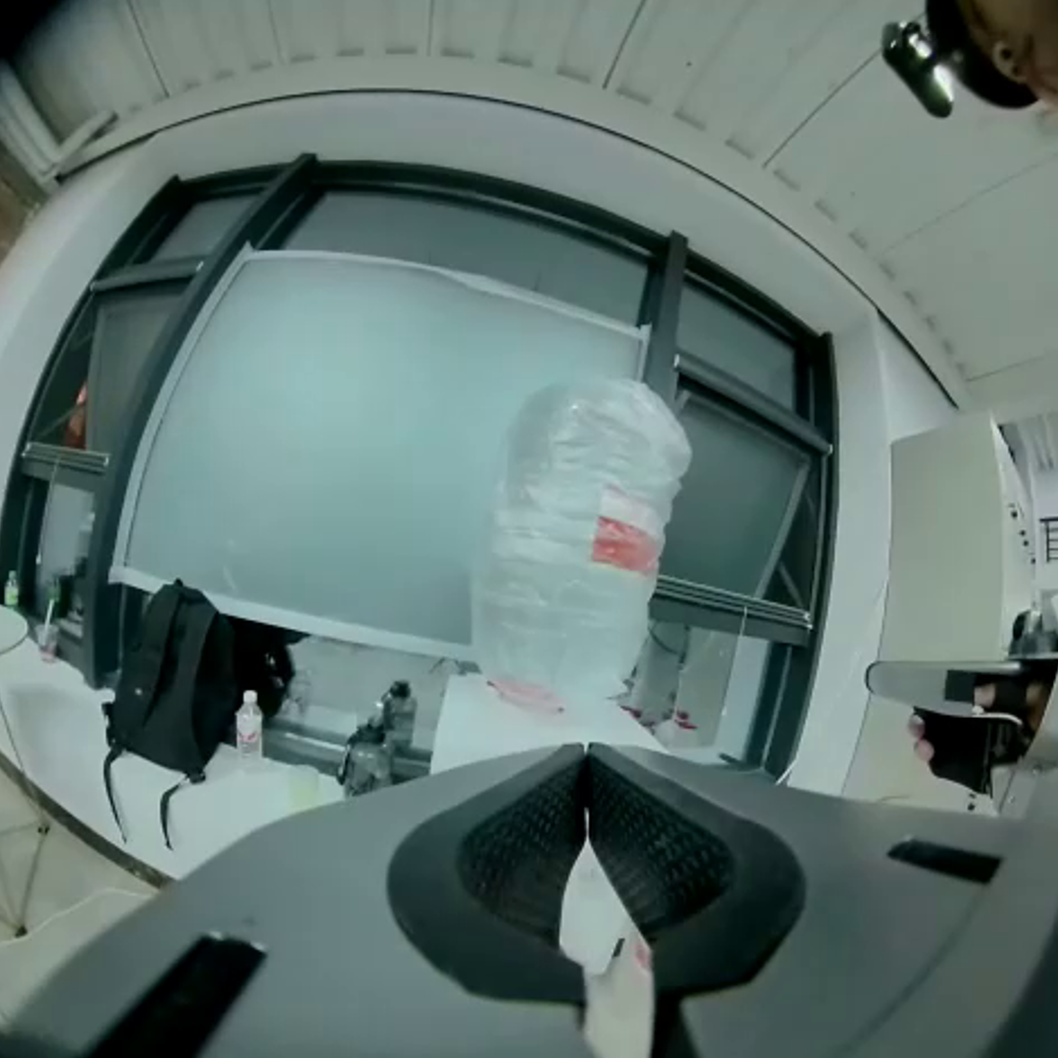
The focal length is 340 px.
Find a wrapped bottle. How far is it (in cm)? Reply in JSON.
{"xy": [578, 547], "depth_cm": 39.7}
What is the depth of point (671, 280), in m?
1.037
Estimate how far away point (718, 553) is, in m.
1.227
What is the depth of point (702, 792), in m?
0.072
